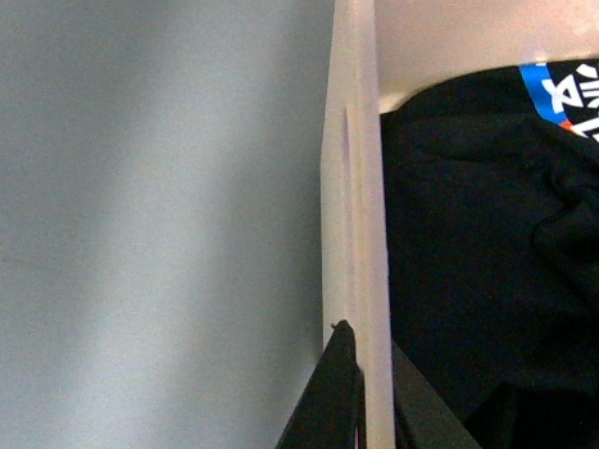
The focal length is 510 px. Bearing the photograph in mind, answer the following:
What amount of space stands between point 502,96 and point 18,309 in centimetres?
27.8

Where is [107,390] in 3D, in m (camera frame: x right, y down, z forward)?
(-0.104, 0.089, 0.272)

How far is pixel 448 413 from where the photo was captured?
0.239ft

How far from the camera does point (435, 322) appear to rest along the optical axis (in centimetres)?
22.2

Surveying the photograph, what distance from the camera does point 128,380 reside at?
27.3cm

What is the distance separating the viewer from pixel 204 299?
0.911 ft

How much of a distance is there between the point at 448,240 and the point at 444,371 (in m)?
0.058

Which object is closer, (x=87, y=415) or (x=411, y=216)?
(x=411, y=216)

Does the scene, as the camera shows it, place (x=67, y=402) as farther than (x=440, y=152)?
Yes

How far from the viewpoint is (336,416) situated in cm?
7.1

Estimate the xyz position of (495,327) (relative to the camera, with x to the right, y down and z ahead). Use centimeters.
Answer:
(8.9, 4.7, 23.0)

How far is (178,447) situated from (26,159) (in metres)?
0.179

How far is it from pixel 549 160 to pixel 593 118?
0.128 feet

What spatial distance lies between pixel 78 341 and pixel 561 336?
0.246 m

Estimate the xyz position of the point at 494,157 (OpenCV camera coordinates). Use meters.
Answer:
(0.092, -0.032, 0.240)

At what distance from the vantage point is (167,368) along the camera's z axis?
273 mm

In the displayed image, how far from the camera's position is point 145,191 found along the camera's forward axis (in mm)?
285

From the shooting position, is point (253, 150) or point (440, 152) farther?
point (253, 150)

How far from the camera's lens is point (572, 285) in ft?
0.793

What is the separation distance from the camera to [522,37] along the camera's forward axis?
0.762 feet
